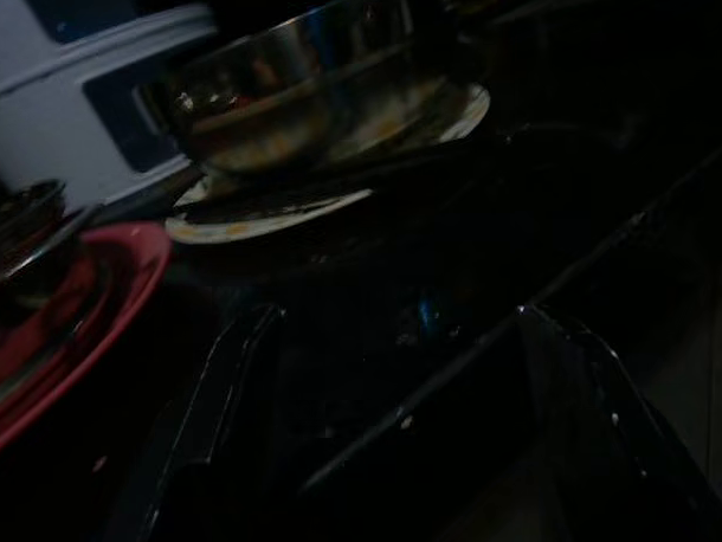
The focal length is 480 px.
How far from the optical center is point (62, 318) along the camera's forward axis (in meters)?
0.19

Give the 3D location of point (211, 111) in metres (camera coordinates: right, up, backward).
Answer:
(-0.080, 0.086, -0.259)

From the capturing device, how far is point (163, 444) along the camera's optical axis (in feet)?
0.22

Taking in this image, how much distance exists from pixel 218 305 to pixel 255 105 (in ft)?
0.36

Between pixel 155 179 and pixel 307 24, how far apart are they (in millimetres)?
327

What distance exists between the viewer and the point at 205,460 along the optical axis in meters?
0.07

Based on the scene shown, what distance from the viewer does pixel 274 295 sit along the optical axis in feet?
0.66

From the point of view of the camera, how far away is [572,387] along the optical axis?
82 mm

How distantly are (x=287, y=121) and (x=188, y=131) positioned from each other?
59mm

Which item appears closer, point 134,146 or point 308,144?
point 308,144

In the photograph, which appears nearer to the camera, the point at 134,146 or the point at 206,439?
the point at 206,439

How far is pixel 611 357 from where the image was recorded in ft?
0.26

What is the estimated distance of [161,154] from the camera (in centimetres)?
51.2

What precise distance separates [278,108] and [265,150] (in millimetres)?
24

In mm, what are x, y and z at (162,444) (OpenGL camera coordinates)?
(-27, -24, -67)

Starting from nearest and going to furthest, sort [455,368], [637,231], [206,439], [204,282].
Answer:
[206,439] → [455,368] → [637,231] → [204,282]

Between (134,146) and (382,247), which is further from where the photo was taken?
(134,146)

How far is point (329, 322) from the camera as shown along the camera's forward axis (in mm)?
168

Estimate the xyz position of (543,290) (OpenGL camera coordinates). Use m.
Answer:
(0.054, -0.006, -0.143)

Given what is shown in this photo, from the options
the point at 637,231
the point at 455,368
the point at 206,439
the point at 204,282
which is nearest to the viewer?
the point at 206,439

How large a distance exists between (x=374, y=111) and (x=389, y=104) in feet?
0.03

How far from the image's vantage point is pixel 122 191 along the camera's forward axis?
51.0 cm
